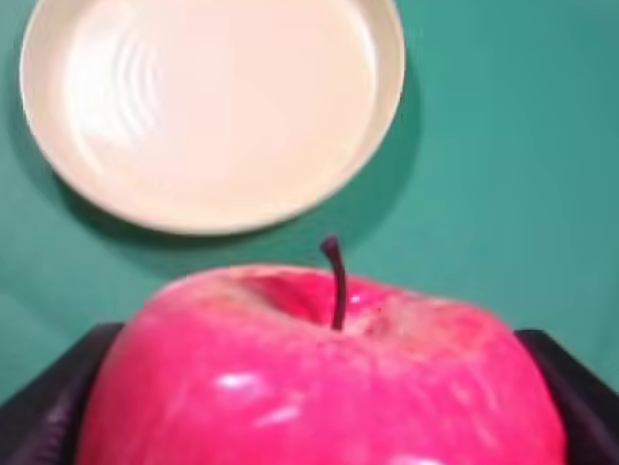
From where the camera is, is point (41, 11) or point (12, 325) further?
point (41, 11)

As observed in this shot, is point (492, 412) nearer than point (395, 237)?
Yes

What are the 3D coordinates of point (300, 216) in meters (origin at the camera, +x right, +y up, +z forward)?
(-0.004, 0.007, 0.310)

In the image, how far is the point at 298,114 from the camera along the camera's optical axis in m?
0.323

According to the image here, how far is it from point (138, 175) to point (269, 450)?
254 millimetres

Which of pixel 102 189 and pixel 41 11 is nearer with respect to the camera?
pixel 102 189

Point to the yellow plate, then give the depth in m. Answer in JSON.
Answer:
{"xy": [215, 66], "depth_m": 0.332}

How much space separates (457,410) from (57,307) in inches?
9.80

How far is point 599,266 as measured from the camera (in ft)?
1.007

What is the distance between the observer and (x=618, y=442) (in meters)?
0.083

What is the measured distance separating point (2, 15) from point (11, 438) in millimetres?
319

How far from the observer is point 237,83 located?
12.98 inches

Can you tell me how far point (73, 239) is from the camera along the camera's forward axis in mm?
303

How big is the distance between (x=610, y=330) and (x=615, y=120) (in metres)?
0.108

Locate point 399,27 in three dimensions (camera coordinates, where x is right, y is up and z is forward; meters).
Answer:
(0.045, 0.102, 0.325)

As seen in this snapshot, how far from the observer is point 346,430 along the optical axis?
72mm

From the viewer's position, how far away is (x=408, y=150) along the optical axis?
324 mm

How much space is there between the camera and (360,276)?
0.301 metres

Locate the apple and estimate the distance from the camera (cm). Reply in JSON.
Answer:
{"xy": [323, 408], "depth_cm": 7.4}
